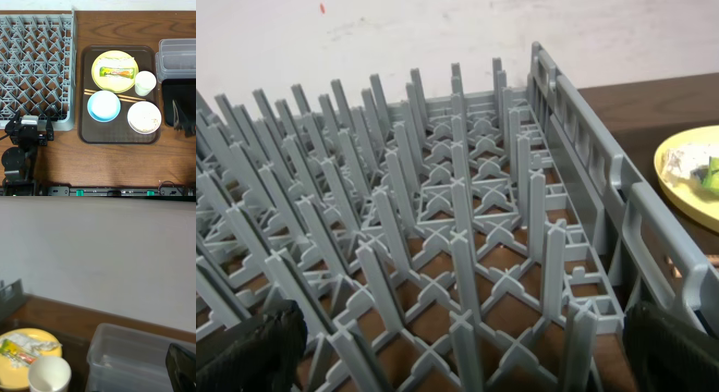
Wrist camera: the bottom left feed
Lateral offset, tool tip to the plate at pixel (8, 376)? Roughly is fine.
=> left by 0.15 meters
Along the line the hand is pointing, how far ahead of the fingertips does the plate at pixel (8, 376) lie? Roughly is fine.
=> 0.20 meters
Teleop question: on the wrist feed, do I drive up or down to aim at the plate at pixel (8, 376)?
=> down
